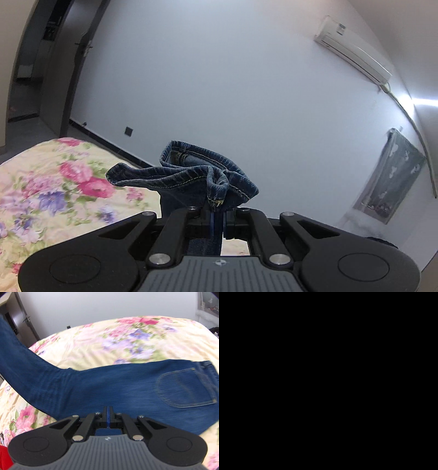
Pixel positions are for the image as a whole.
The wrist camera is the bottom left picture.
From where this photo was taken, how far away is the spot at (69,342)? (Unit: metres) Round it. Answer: 0.55
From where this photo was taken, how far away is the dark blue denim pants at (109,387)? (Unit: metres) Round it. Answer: 0.30
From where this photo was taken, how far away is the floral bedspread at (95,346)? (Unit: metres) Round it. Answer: 0.45
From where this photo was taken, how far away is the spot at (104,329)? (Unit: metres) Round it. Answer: 0.55
